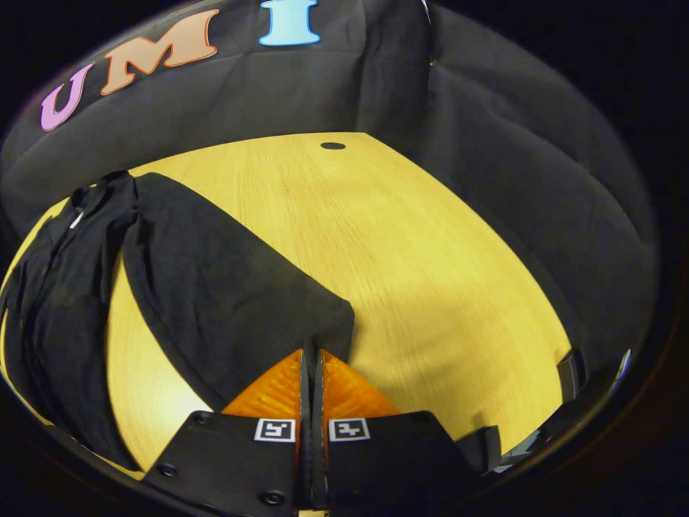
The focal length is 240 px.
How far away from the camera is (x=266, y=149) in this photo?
456 millimetres

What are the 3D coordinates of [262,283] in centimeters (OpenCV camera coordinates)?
(-7.0, 2.4, 19.2)

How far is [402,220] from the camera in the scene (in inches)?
11.69

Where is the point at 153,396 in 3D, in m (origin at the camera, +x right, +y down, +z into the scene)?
(-0.144, 0.119, 0.105)

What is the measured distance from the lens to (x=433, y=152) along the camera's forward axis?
73.0 centimetres

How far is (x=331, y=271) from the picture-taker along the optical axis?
22.1cm

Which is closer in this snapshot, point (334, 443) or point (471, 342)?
point (334, 443)

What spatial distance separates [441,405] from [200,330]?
205 millimetres

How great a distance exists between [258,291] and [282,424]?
13.9 cm

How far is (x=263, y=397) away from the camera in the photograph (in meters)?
0.08

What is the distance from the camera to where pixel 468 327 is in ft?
0.64

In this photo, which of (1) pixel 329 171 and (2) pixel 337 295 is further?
(1) pixel 329 171

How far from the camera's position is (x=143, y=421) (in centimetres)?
8.4

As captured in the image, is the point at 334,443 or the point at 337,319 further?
the point at 337,319

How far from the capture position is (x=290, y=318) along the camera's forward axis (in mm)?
174

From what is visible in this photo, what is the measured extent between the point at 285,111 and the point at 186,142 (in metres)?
0.29

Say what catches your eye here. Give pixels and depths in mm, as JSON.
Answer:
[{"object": "light wooden bench", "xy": [399, 244], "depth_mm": 262}]

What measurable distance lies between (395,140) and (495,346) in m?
0.75
